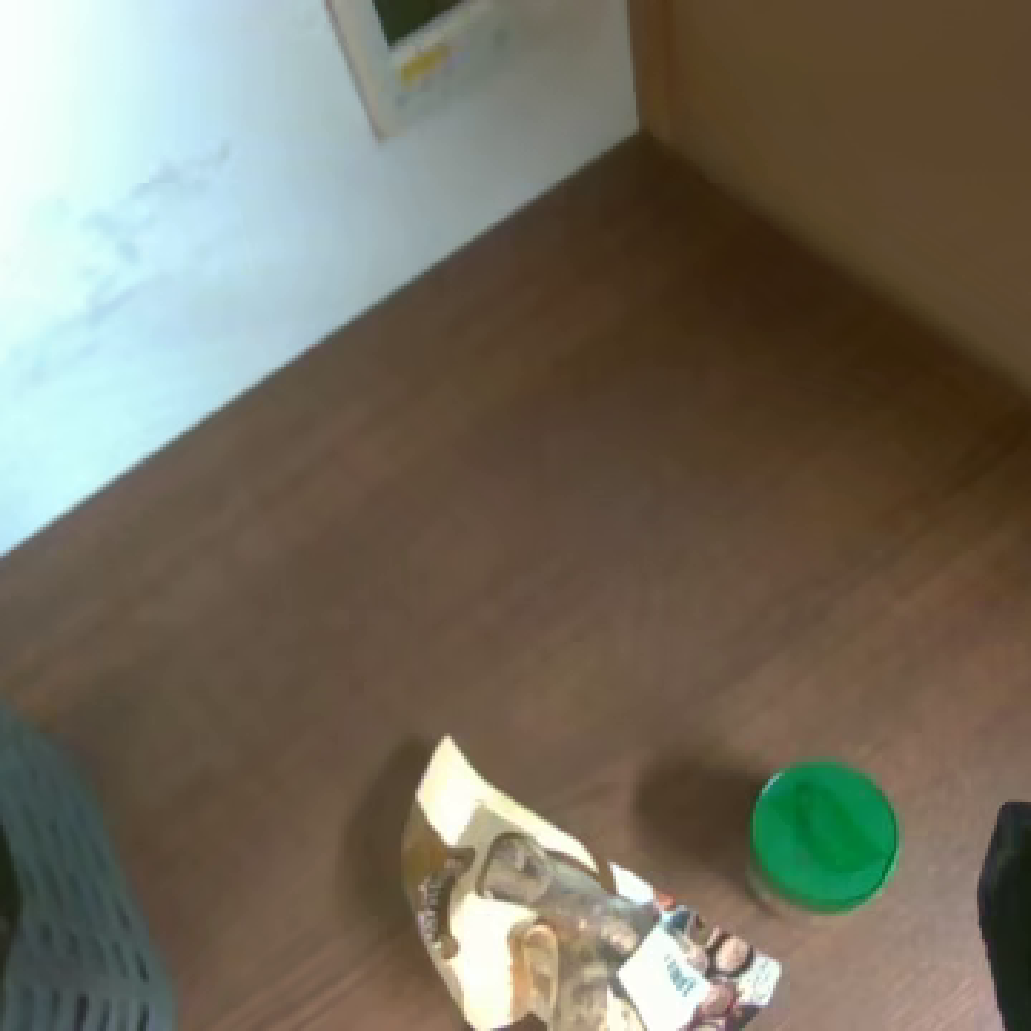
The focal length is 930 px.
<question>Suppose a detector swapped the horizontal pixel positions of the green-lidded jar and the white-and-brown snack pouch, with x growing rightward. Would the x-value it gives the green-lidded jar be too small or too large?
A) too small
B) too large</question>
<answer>A</answer>
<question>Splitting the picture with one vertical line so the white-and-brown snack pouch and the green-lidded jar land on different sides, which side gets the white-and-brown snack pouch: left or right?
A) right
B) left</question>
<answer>B</answer>
